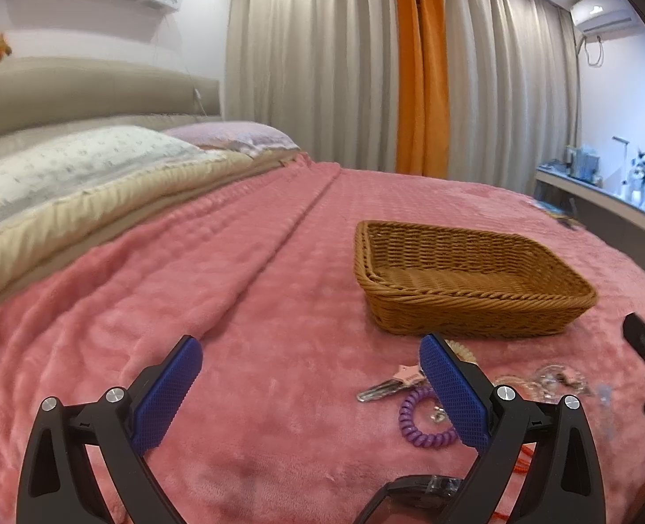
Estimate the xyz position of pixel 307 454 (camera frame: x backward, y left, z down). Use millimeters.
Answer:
(-134, 8, 115)

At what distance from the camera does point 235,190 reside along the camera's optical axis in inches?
25.28

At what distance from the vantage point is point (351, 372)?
20.0 cm

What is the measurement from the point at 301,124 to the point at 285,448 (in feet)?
6.897

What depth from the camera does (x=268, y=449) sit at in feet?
0.440

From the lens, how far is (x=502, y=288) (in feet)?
0.976

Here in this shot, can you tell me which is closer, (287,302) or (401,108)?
(287,302)

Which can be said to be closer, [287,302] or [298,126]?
[287,302]

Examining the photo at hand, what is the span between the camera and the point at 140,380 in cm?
6.8

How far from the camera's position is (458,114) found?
1678 millimetres

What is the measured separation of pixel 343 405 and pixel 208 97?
1.727 metres

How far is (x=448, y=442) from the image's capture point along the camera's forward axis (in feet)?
0.447

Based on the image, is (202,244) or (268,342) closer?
(268,342)

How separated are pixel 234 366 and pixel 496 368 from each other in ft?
0.735

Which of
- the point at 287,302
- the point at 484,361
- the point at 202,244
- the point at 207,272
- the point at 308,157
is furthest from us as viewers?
the point at 308,157

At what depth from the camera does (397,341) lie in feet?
0.765

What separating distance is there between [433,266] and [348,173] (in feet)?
3.316

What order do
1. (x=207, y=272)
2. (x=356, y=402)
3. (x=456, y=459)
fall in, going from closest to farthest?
(x=456, y=459), (x=356, y=402), (x=207, y=272)

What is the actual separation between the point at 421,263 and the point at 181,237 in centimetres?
35.4

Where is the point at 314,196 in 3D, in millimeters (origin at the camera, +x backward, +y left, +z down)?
(-694, 19, -171)

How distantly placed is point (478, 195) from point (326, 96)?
4.499 ft

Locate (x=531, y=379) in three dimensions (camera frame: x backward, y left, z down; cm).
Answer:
(-17.2, -18.7, 10.4)

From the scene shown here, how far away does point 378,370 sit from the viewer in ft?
0.661
